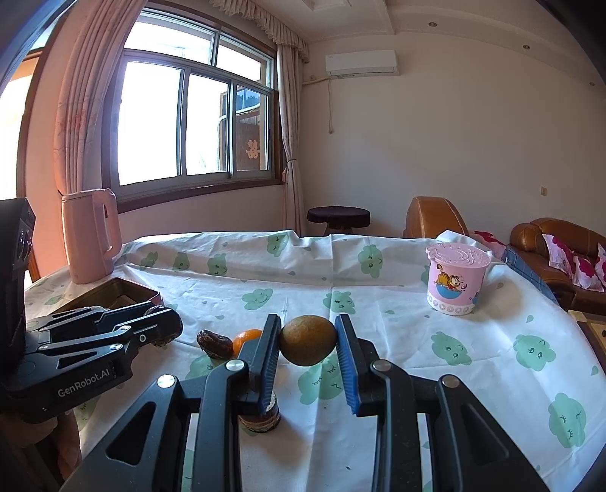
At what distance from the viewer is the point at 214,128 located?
1594mm

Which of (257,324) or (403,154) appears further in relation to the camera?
(403,154)

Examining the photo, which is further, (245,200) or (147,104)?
(245,200)

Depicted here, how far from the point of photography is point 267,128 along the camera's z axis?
6.882 ft

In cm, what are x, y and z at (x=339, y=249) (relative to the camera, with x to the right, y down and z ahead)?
(6.1, -2.0, 41.9)

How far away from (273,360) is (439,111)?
264.1 cm

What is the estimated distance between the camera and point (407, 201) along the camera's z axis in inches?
86.41

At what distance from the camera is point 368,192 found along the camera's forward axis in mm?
2347

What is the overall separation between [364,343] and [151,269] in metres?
0.495

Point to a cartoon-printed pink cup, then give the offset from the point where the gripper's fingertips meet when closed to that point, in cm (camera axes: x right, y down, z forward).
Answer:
[456, 278], offset (20.2, -1.2, 13.5)

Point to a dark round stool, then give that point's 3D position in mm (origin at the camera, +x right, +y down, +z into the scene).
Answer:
(338, 217), at (288, -384, 2011)

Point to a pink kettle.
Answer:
(91, 237)

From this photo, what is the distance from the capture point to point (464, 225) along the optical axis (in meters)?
1.059

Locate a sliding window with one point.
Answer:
[197,125]

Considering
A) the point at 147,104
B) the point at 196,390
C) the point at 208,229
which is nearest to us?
the point at 196,390

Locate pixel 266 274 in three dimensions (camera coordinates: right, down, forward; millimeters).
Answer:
(-71, 24, 410)

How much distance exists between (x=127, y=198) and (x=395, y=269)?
1.391 meters

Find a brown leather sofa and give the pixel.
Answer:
[579, 238]

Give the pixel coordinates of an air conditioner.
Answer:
(362, 63)

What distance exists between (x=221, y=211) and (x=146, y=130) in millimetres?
861

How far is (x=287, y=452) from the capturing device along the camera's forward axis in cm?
12.7

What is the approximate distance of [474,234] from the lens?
3.845 ft

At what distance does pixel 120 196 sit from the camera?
0.977 metres
